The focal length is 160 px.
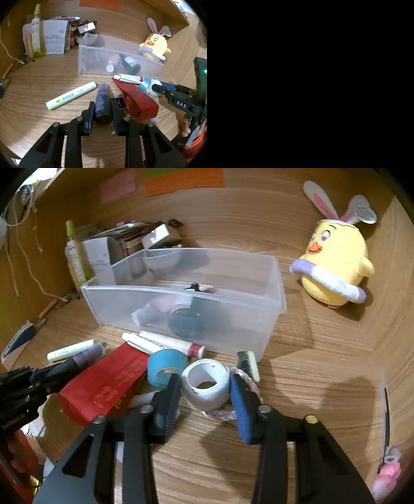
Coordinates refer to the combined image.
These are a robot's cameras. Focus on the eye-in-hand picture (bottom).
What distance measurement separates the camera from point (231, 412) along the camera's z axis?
11.5cm

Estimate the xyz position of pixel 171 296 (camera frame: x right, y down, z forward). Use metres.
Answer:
(-0.029, -0.039, 0.139)

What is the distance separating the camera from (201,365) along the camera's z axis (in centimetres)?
12.7

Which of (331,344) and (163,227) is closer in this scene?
(331,344)

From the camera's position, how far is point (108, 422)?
63 mm

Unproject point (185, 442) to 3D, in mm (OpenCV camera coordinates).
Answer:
(-16, 85, 111)

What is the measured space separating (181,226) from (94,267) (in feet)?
0.810

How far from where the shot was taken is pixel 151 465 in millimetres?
44

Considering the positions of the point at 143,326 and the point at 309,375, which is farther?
the point at 143,326

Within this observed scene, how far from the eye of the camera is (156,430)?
6.3cm

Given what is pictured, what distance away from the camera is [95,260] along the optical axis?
0.287 m

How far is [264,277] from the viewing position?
0.786 feet

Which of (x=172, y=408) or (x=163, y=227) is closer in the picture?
(x=172, y=408)

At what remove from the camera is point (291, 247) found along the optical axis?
11.50 inches

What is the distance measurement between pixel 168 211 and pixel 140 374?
15.70 inches

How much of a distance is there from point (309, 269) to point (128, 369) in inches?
11.15

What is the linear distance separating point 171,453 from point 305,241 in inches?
17.69

